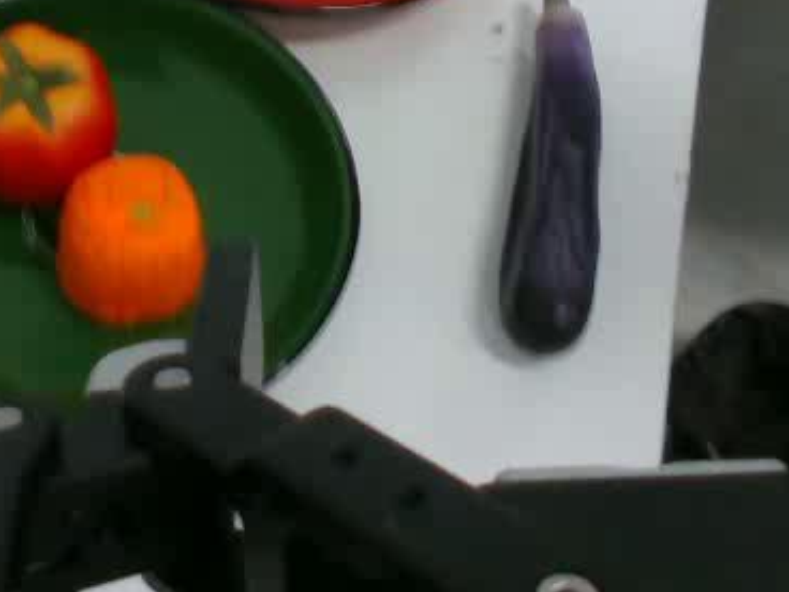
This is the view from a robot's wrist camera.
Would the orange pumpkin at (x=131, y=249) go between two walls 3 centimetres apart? Nope.
